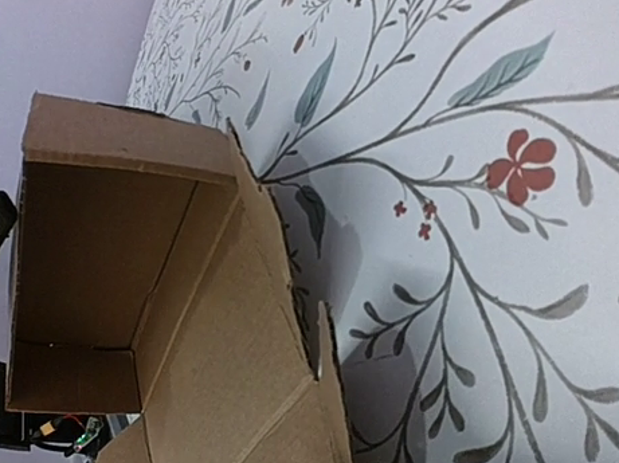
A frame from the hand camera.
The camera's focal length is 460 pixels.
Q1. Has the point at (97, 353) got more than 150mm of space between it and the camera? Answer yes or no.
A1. Yes

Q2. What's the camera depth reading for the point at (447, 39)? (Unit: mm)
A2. Roughly 103mm

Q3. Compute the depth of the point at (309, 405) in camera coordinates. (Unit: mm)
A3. Roughly 119mm

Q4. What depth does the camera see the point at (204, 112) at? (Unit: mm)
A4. Roughly 253mm

